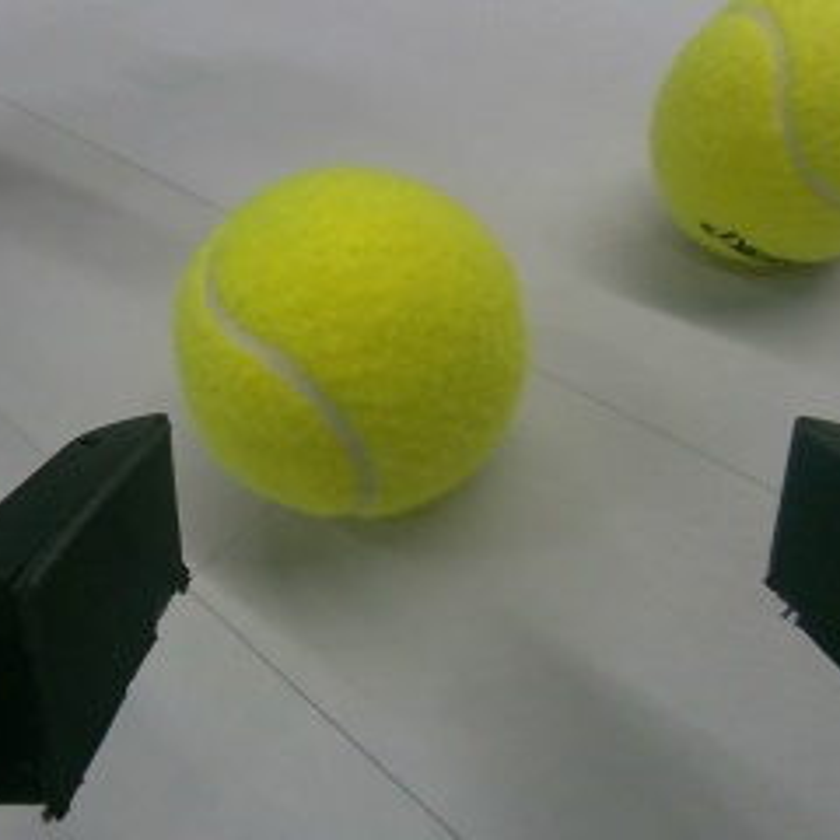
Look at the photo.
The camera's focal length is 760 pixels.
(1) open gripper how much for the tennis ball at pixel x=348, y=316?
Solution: 6.1 centimeters
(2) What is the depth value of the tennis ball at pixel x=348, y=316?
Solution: 12.0 centimeters
